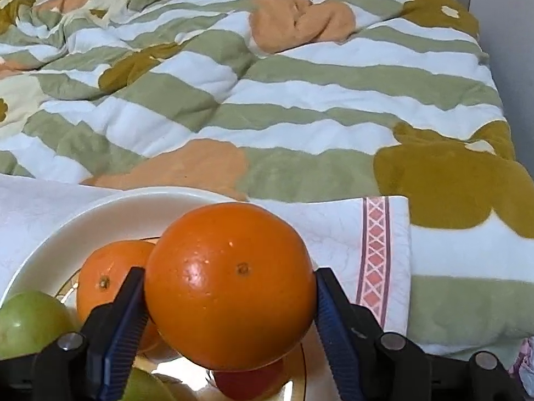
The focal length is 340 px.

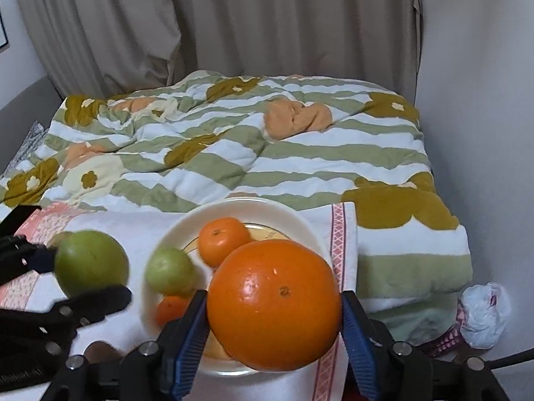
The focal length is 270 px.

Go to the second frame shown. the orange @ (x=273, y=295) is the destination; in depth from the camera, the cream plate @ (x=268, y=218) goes closer
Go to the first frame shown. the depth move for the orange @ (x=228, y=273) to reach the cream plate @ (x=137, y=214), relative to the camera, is farther
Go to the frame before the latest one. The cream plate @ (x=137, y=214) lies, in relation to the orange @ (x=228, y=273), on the left side of it in the image.
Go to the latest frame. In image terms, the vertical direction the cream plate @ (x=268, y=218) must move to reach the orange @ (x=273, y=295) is down.
